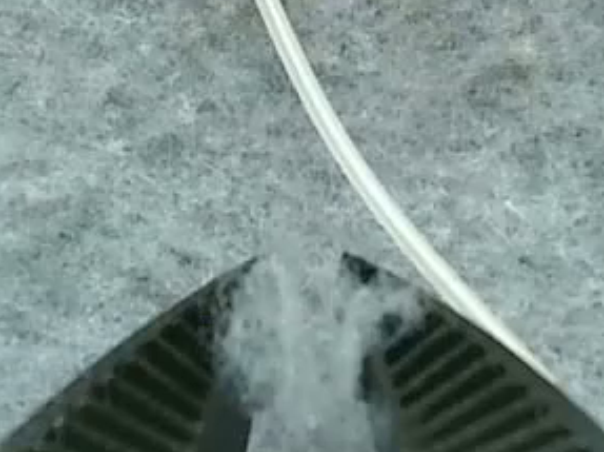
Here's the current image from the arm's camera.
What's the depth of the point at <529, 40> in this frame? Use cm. Depth: 14 centimetres.
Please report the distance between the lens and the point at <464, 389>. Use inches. About 4 inches.
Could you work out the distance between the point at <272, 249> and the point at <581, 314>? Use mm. approx 45 millimetres
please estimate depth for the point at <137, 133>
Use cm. Somewhere near 14 centimetres.
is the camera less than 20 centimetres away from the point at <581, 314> yes
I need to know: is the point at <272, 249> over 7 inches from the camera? no
